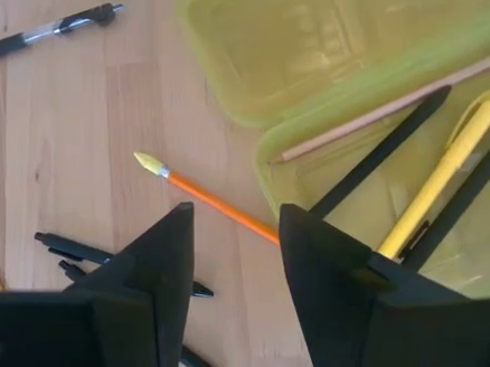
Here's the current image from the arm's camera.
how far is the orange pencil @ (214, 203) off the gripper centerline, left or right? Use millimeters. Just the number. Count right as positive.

-4

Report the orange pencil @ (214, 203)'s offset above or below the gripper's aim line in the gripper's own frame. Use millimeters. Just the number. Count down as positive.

+58

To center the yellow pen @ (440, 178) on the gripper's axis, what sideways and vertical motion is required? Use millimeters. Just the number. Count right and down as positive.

+138, +30

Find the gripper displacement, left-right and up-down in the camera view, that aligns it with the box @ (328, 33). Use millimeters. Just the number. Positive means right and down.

+82, -55

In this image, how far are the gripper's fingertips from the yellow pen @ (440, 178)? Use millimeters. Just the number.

180

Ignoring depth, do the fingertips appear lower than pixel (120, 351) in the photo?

no

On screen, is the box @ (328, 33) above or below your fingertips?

above

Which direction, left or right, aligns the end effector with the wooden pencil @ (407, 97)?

right

